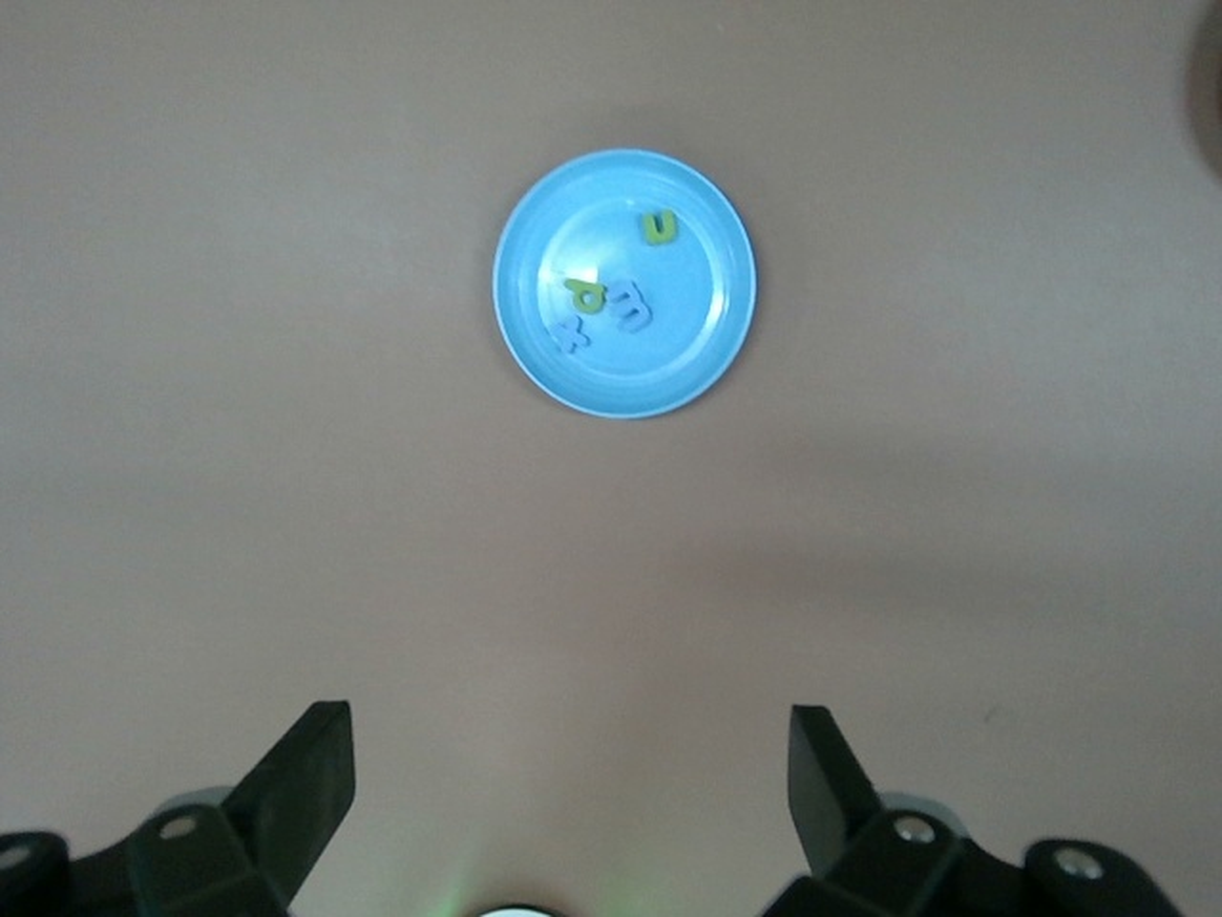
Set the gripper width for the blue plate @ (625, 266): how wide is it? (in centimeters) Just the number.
19.9
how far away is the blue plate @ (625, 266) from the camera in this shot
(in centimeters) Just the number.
57.7
